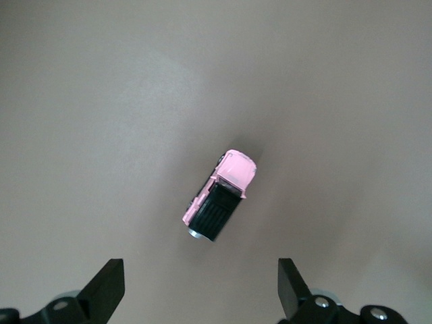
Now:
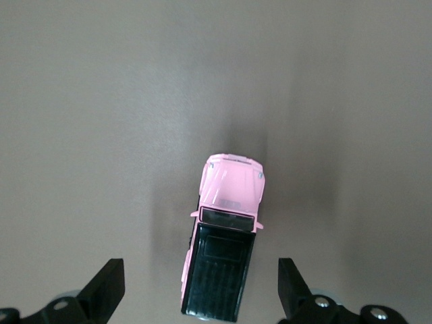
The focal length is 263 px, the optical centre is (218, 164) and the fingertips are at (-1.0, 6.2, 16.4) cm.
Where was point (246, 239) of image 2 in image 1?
[236, 199]
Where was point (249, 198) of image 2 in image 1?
[243, 180]
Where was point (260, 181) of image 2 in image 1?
[252, 174]
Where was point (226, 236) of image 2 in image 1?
[227, 194]
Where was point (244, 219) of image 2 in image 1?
[238, 190]
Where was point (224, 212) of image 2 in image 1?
[229, 182]
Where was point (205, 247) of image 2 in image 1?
[215, 196]
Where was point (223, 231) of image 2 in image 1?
[226, 191]
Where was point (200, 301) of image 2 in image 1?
[200, 223]
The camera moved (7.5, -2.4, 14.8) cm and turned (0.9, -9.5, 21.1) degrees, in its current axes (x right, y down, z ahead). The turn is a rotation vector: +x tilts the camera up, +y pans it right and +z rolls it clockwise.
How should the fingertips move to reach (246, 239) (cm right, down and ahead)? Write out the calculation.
Same point in image 1: (236, 199)
Lens distortion: small
With the camera's turn undone = (236, 199) rotated by (-0.9, 9.5, -21.1) degrees = (293, 187)
Parallax in y = 187 - 239 = -52 px
Pixels from centre = 187 - 164 = 23 px
Depth = (focal length * move down - pixels from centre * move ahead) / parallax = (263 * (-2.4) - 23 * 14.8) / (-52) = (-631.2 - 340.4) / (-52) = -971.6 / (-52) = 18.7 cm
Right of the camera = (x - centre x) * depth / focal length = (246 - 218) * 18.7 / 263 = 2.0 cm
Down from the camera = (y - centre y) * depth / focal length = (239 - 164) * 18.7 / 263 = 5.3 cm
Offset = (right, down, depth) - fingertips = (2.0, 5.3, 18.7) - (-1.0, 6.2, 16.4) = (3.0, -0.9, 2.3) cm
If I closed now, would that point be between the fingertips? no
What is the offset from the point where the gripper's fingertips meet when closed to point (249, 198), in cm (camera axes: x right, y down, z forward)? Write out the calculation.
Same point in image 1: (243, 180)
Lens distortion: small
With the camera's turn undone = (243, 180) rotated by (-0.9, 9.5, -21.1) degrees = (292, 166)
Parallax in x = 292 - 249 = 43 px
Pixels from centre = 292 - 218 = 74 px
Depth = (focal length * move right - pixels from centre * move ahead) / parallax = (263 * 7.5 - 74 * 14.8) / 43 = (1972.5 - 1095.2) / 43 = 877.3 / 43 = 20.4 cm
Right of the camera = (x - centre x) * depth / focal length = (249 - 218) * 20.4 / 263 = 2.4 cm
Down from the camera = (y - centre y) * depth / focal length = (198 - 164) * 20.4 / 263 = 2.6 cm
Offset = (right, down, depth) - fingertips = (2.4, 2.6, 20.4) - (-1.0, 6.2, 16.4) = (3.4, -3.6, 4.0) cm
If I closed now, would that point be between the fingertips? no
